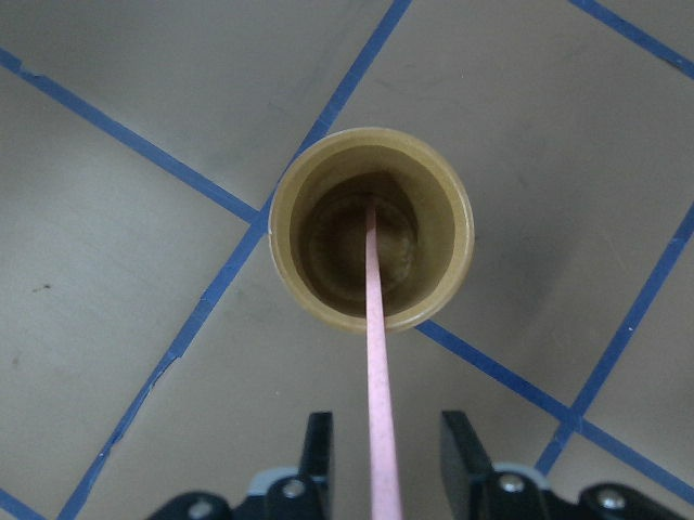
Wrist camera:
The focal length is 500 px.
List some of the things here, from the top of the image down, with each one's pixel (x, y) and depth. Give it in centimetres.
- beige cup: [425, 232], 27.6 cm
- pink stick: [385, 490], 12.3 cm

